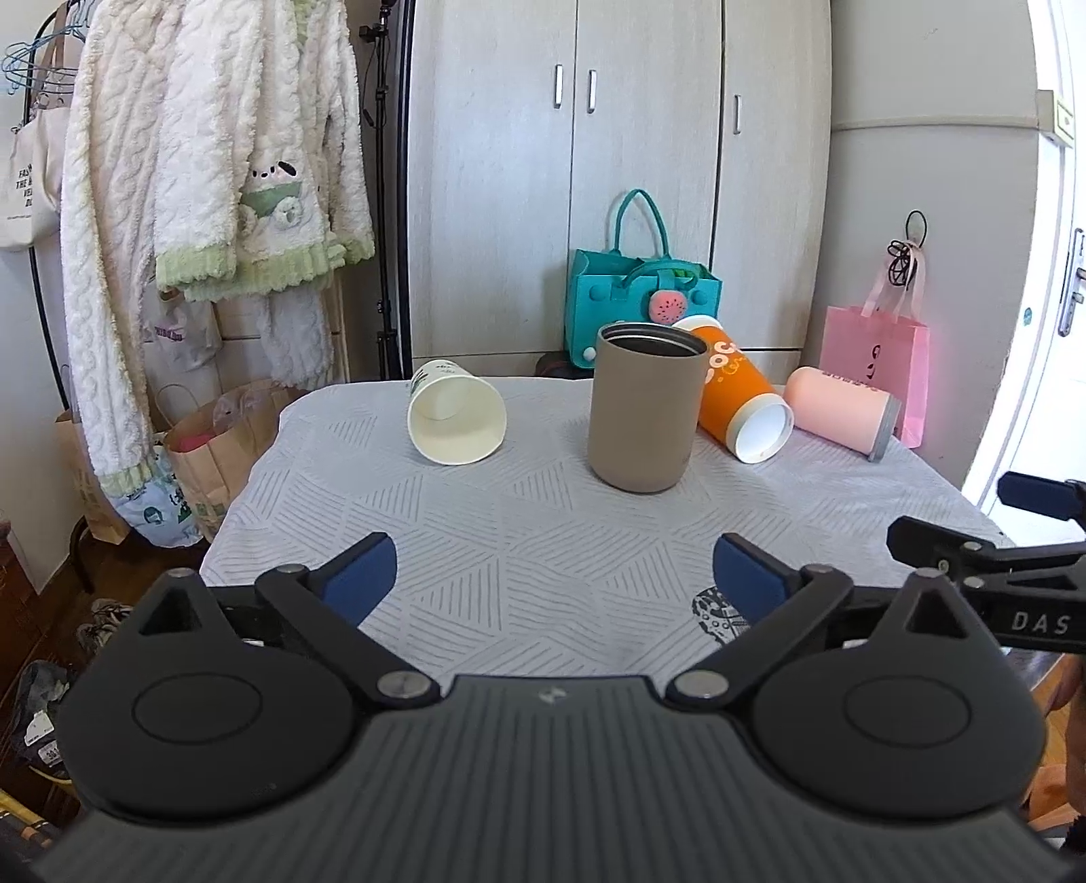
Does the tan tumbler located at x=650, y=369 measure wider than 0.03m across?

Yes

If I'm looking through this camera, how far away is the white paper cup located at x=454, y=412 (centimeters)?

36.5cm

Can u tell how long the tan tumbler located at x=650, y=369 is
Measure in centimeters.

11.8cm

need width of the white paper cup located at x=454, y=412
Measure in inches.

2.9in

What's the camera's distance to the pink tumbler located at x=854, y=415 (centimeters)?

40.0cm

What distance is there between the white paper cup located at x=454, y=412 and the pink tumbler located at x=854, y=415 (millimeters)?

346mm

